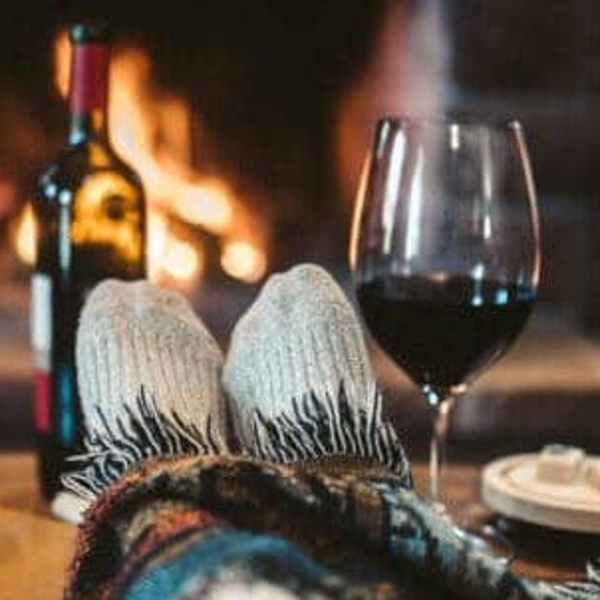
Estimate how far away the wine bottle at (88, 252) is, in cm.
98.0
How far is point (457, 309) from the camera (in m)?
0.833
